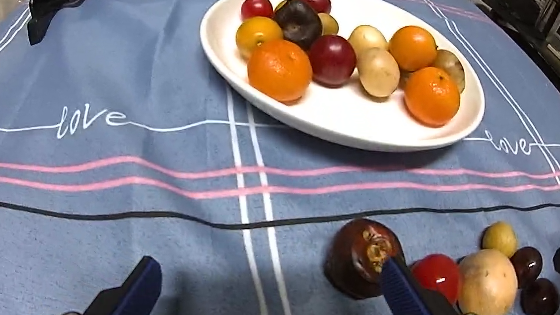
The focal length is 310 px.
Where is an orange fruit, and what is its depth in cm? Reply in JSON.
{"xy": [279, 66], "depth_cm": 18.7}
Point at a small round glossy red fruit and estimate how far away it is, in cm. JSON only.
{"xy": [332, 55], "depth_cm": 20.9}
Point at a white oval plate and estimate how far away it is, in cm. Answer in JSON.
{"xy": [343, 116], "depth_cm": 21.3}
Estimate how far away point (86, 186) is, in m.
0.16
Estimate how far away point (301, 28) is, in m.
0.23
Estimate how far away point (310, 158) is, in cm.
19.4
